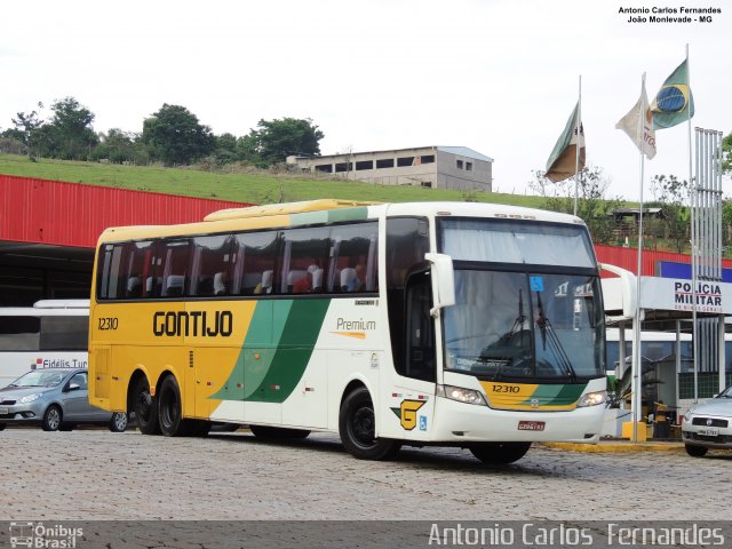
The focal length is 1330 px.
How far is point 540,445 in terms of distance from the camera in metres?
24.1

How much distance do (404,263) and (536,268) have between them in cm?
174

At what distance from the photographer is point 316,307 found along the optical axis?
63.4 feet

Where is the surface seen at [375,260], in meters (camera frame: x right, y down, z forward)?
(0.13, -0.20, 18.12)

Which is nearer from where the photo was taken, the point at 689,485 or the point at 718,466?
the point at 689,485

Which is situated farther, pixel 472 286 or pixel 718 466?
pixel 718 466

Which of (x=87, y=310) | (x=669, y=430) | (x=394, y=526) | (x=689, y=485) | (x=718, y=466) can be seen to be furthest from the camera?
(x=87, y=310)

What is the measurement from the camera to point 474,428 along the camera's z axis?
652 inches

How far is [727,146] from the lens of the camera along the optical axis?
62.5 meters

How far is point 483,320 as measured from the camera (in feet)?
55.2

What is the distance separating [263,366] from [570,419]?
543 centimetres

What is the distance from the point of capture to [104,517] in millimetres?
11281

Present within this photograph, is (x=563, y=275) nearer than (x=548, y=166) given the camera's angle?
Yes

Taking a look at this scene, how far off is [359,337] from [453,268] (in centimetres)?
211

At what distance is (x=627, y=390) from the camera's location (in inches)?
1088

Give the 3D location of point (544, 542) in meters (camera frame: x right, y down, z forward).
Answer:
(1.48, 2.22, 10.99)

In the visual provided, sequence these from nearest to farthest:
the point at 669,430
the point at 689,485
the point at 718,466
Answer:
the point at 689,485 → the point at 718,466 → the point at 669,430

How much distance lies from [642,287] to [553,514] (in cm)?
1311

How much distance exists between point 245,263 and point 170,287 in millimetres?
2338

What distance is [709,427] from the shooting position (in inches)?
866

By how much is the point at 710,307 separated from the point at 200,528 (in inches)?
718

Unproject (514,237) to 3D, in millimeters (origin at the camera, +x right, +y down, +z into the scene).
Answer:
(1962, -492, 17578)

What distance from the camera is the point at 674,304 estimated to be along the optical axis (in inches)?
1036
